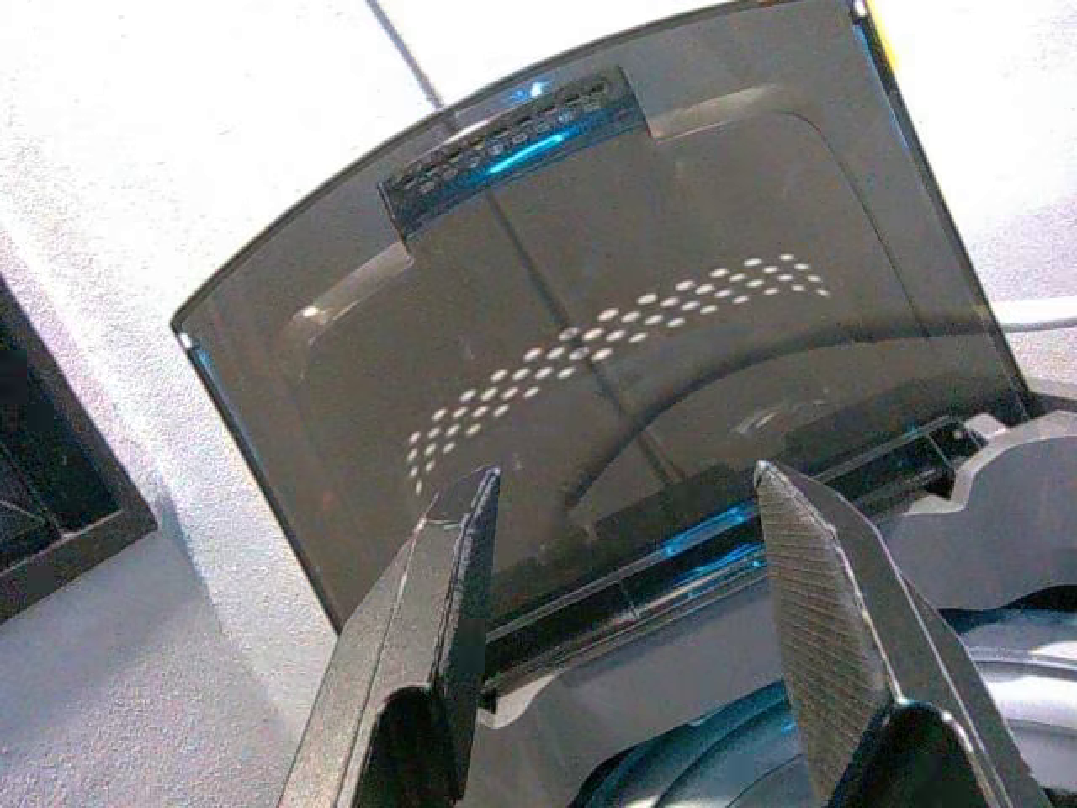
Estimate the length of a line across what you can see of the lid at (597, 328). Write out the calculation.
Actual span ≈ 40.9 cm
Opposite edges: (265, 486), (928, 171)
Apparent span = sqrt((928 - 265)^2 + (486 - 171)^2) = 734 px
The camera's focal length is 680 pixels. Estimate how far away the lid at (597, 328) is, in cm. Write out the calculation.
Depth = focal length * actual span / apparent span = 680 * 40.9 / 734 = 37.9 cm
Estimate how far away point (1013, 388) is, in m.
0.380
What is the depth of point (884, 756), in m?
0.069
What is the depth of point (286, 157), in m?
0.494
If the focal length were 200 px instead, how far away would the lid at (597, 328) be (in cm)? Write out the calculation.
Depth = focal length * actual span / apparent span = 200 * 40.9 / 734 = 11.1 cm
